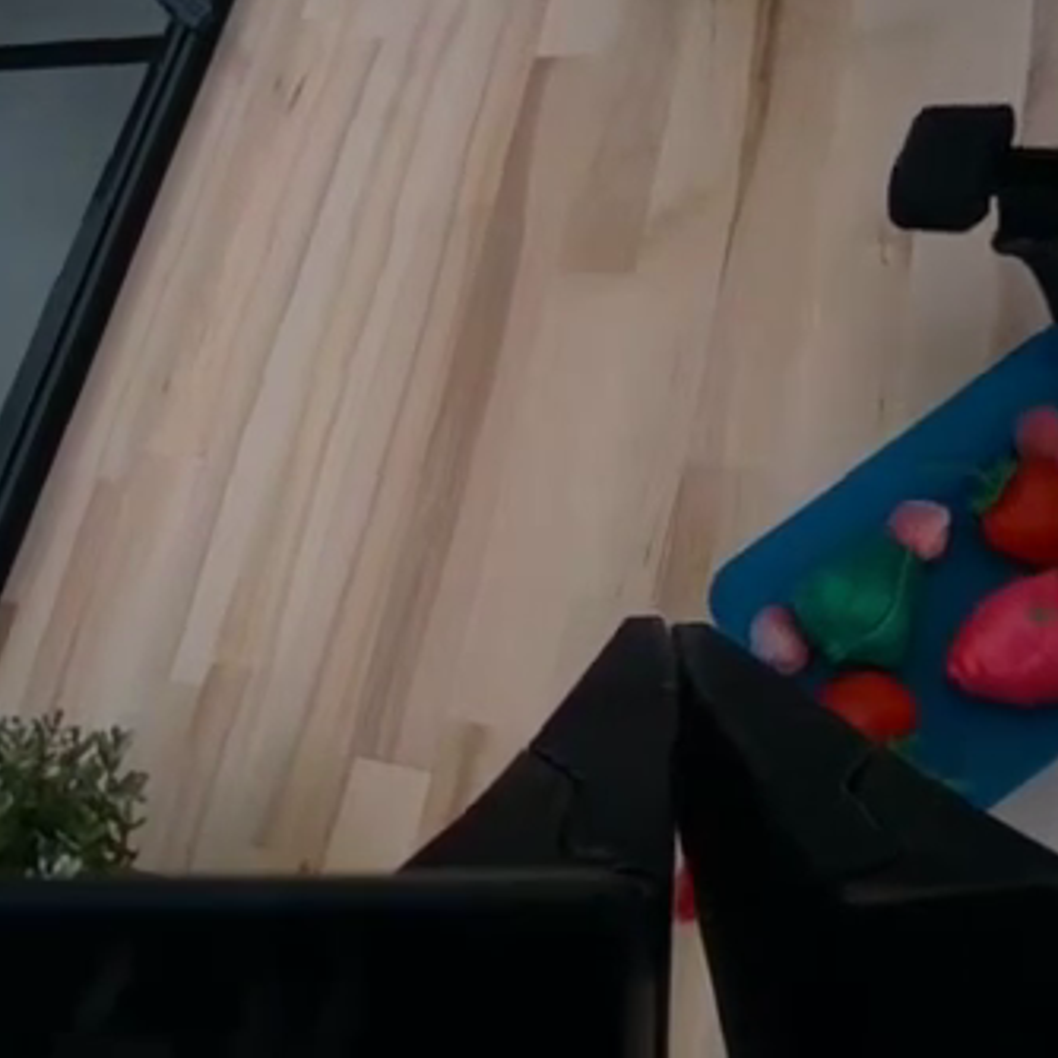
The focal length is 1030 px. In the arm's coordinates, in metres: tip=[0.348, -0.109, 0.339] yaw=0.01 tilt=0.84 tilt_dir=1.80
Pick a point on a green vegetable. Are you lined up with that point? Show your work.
Green vegetable: at (856, 603)
Where the gripper would land if lowered straight down: (806, 922)
Gap right in the picture ~ 0.032 m
Gap up in the picture ~ 0.114 m
Picture right, in the arm's axes = (cos(yaw), sin(yaw)) = (cos(0.01), sin(0.01)) = (1.000, 0.010)
Picture up, in the arm's axes = (-sin(yaw), cos(yaw)) = (-0.010, 1.000)
Move = gap right * picture right + gap up * picture up = 0.032 * (1.000, 0.010) + 0.114 * (-0.010, 1.000) = (0.031, 0.114) m
Goal = tip + move = (0.348, -0.109) + (0.031, 0.114) = (0.379, 0.005) m
Length of the move = sqrt(0.031**2 + 0.114**2) = 0.118 m
Lined up (within 0.02 m)? 0.118 >= 0.02, so no
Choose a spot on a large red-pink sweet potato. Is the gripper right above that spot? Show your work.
Large red-pink sweet potato: at (1043, 635)
Where the gripper would land if lowered straight down: (806, 922)
Gap right in the picture ~ 0.098 m
Gap up in the picture ~ 0.094 m
Picture right, in the arm's axes = (cos(yaw), sin(yaw)) = (cos(0.01), sin(0.01)) = (1.000, 0.010)
Picture up, in the arm's axes = (-sin(yaw), cos(yaw)) = (-0.010, 1.000)
Move = gap right * picture right + gap up * picture up = 0.098 * (1.000, 0.010) + 0.094 * (-0.010, 1.000) = (0.097, 0.095) m
Goal = tip + move = (0.348, -0.109) + (0.097, 0.095) = (0.445, -0.014) m
Length of the move = sqrt(0.097**2 + 0.095**2) = 0.136 m
Lined up (within 0.02 m)? 0.136 >= 0.02, so no
